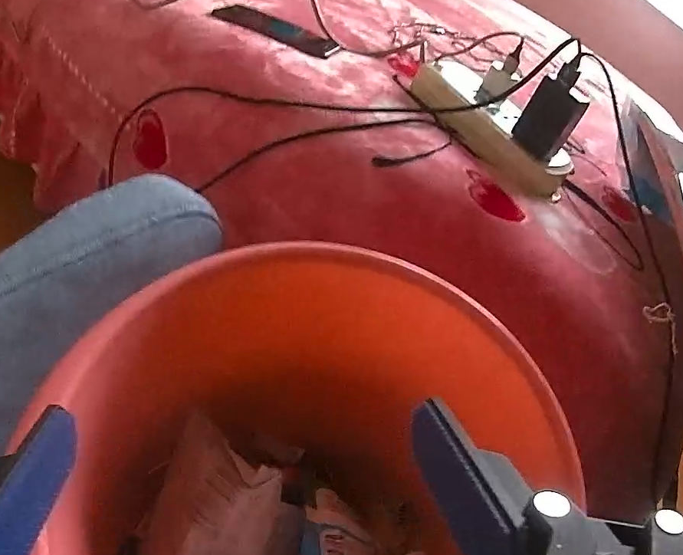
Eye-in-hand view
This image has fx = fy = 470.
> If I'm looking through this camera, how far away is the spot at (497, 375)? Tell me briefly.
Approximately 0.215 metres.
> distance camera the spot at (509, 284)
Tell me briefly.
Estimated at 0.291 metres.
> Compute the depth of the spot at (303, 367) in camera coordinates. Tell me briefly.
Roughly 0.231 metres.
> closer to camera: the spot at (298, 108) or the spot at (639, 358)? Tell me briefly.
Going with the spot at (639, 358).
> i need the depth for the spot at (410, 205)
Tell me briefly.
Looks like 0.312 metres.
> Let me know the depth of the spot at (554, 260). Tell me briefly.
Around 0.310 metres.
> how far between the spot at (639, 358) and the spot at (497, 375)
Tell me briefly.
0.158 metres or so.
